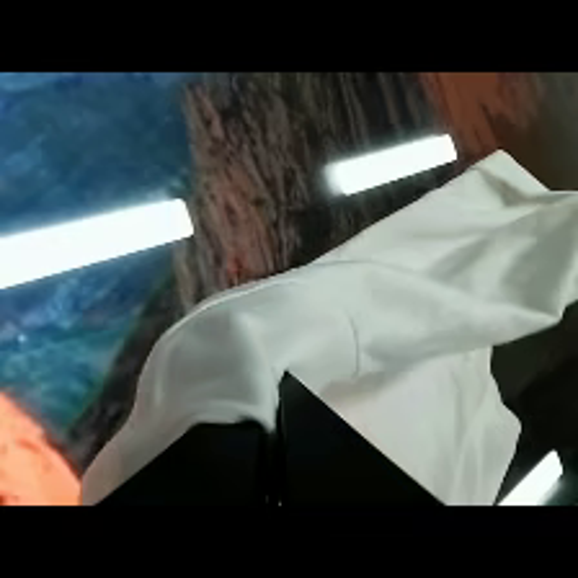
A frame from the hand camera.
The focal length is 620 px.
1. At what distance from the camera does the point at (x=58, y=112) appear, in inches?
14.4 inches.
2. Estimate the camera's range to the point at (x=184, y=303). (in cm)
38.9 centimeters.
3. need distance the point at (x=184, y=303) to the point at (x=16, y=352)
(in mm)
104 millimeters.
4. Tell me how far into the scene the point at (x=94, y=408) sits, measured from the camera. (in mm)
345 millimeters.
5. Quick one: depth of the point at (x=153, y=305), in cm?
37.7 centimeters.
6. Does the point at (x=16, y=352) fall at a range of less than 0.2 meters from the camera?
No.
